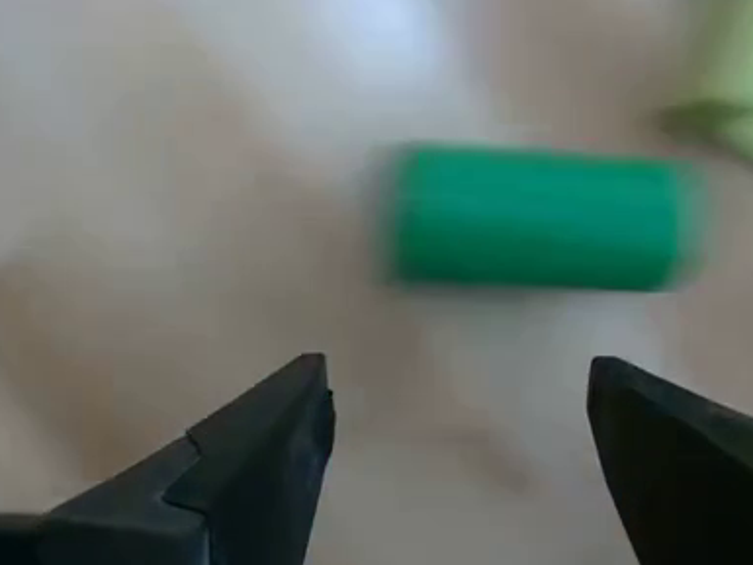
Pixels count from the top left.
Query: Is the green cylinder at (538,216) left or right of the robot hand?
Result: Right.
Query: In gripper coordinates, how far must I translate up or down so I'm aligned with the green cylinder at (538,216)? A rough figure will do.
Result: Up 1 in.
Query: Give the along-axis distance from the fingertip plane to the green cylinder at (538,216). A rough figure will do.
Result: 1 in.
